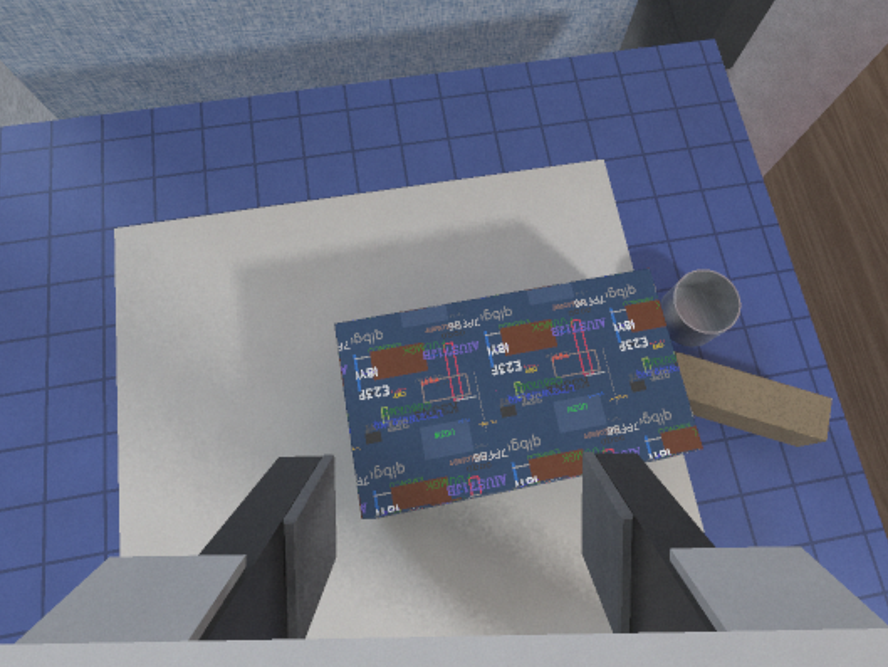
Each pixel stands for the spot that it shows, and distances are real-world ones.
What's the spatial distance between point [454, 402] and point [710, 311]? 25.4 centimeters
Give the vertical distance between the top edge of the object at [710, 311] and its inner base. 3.8 centimeters
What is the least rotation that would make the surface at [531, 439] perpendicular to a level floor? 90°
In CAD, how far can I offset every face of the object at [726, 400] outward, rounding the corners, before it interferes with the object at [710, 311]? 2.2 centimeters
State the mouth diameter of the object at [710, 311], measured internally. 5.1 centimeters
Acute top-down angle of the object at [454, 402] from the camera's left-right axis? 10°
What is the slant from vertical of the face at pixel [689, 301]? 90°
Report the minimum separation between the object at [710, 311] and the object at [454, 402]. 3.0 centimeters
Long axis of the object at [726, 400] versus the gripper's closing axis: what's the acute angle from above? 18°
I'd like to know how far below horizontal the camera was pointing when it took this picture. 75°
